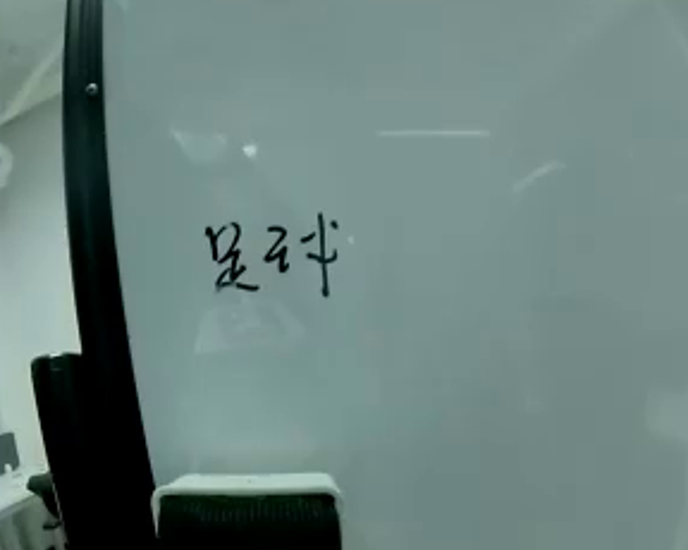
- Estimate the camera's range to the spot at pixel column 514, row 445.
- Close to 5.0 in.
- Estimate the camera's range to the spot at pixel column 275, row 278.
- Close to 5.1 in.
- Estimate the camera's range to the spot at pixel column 302, row 252.
- Close to 5.2 in.
- Estimate the camera's range to the spot at pixel column 244, row 340.
- Close to 4.8 in.
- Estimate the camera's range to the spot at pixel column 3, row 429.
- Close to 62.1 in.
- Estimate the camera's range to the spot at pixel column 228, row 283.
- Close to 4.9 in.
- Compute the depth of the spot at pixel column 1, row 410 in camera coordinates.
- 63.9 in or so.
- In the actual world, the spot at pixel column 514, row 445 is how far from the spot at pixel column 244, row 340?
- It comes to 4.3 in.
